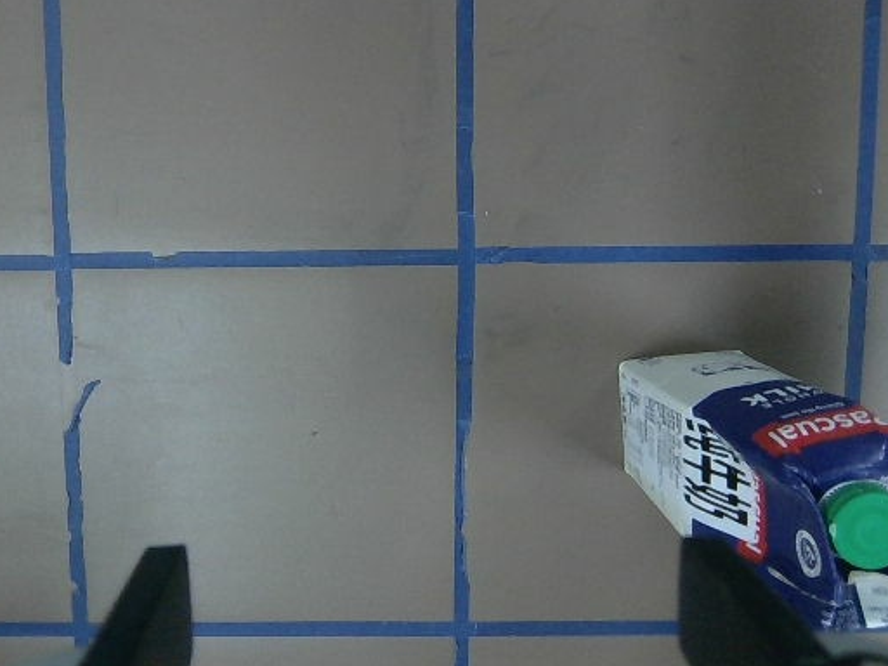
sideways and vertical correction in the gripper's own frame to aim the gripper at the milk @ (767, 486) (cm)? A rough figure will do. right 15 centimeters, then down 5 centimeters
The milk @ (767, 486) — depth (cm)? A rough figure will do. about 34 centimeters
